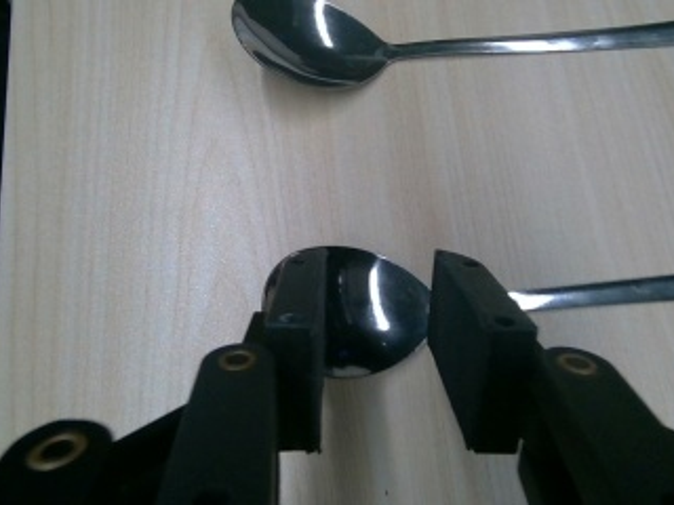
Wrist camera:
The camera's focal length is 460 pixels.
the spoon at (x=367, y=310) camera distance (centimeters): 11
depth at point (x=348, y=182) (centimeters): 15
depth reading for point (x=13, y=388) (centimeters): 13
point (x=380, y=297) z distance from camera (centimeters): 12
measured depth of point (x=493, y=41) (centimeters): 16
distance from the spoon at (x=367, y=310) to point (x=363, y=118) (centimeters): 7
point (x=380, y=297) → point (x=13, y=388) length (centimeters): 11
